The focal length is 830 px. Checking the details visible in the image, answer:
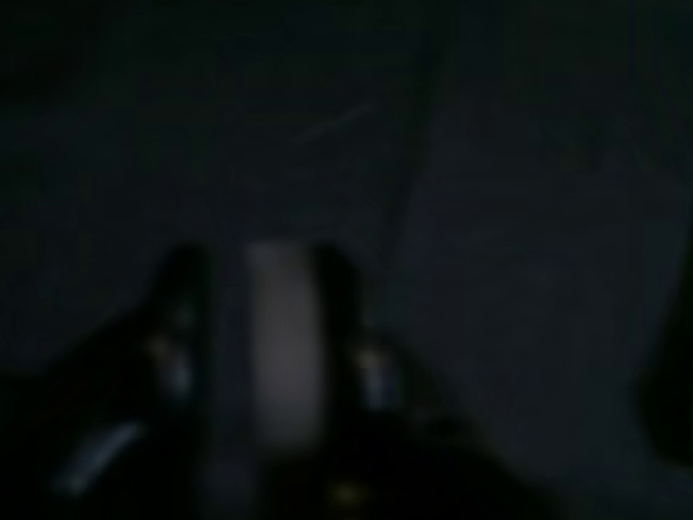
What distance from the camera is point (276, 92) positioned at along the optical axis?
0.216 meters

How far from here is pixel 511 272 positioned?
7.88 inches

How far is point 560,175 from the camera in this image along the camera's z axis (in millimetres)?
204

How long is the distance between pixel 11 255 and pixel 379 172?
0.322 feet

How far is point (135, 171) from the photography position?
215 millimetres

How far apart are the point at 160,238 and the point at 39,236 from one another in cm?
3.4

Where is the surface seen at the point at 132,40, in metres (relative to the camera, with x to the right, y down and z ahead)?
(-0.058, -0.058, 0.224)

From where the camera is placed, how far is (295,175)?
0.688ft

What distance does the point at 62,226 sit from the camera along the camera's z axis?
0.214m

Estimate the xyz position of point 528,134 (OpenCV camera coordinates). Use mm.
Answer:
(42, -29, 207)

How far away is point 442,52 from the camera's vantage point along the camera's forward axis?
213mm

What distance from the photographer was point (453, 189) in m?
0.205

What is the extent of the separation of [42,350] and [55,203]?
0.039 meters

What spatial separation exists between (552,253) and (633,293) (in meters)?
0.020

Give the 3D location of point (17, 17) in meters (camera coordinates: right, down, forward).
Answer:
(-0.093, -0.068, 0.231)

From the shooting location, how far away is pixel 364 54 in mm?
215

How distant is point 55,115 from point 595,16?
0.453 feet

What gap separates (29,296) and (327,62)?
0.319ft
